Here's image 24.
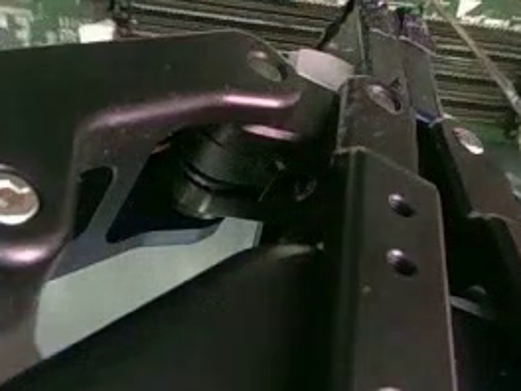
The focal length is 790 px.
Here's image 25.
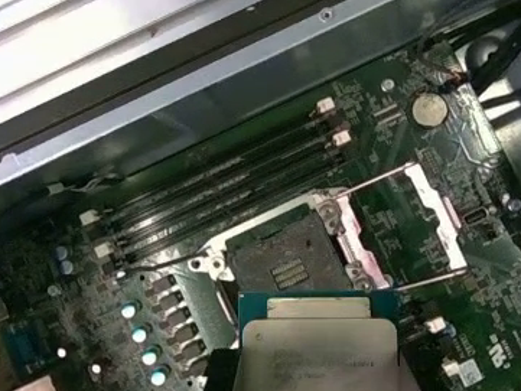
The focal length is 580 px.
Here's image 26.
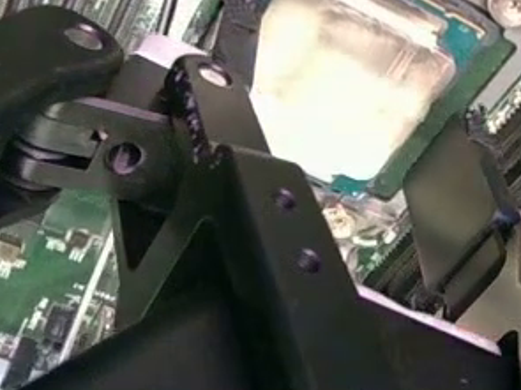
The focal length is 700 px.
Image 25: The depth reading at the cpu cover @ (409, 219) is 33 cm.
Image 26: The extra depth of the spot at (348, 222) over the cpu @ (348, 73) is 3 cm.
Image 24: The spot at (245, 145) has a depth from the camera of 11 cm.
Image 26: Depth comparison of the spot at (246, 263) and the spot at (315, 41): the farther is the spot at (315, 41).
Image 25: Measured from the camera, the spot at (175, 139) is 33 cm away.
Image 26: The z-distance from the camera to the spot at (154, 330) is 7 cm.
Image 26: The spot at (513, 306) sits 10 cm from the camera.
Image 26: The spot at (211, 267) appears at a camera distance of 9 cm.
